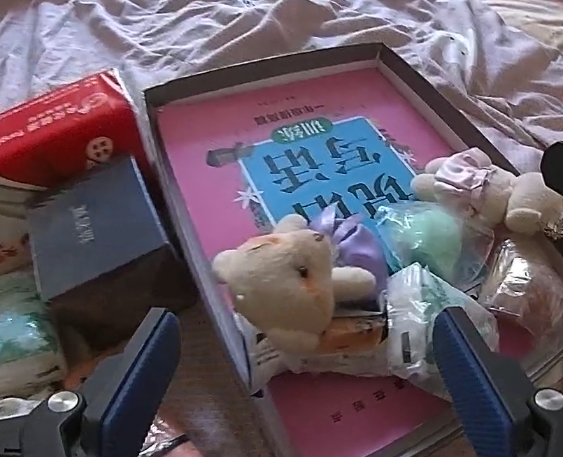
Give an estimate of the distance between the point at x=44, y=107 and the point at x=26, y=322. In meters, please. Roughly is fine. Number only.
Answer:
0.13
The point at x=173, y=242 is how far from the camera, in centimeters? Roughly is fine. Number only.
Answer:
24
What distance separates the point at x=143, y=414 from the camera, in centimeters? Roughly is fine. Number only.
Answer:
9
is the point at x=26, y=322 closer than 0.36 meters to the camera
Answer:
Yes.
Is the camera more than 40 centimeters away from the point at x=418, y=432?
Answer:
No.
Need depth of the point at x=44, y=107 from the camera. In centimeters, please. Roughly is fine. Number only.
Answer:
24
